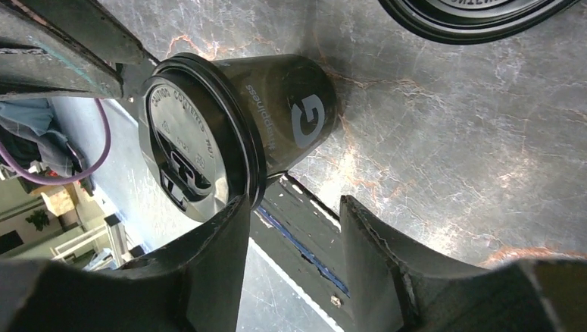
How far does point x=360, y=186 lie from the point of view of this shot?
9 in
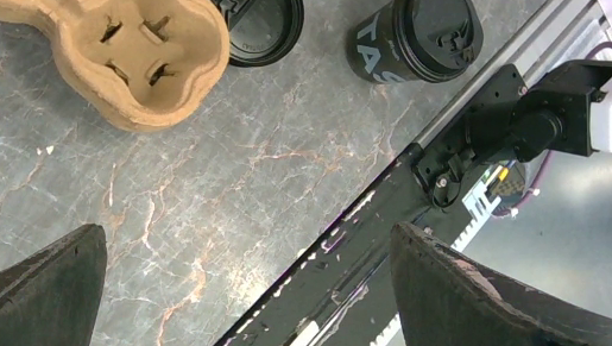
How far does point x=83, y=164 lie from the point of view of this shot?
15 in
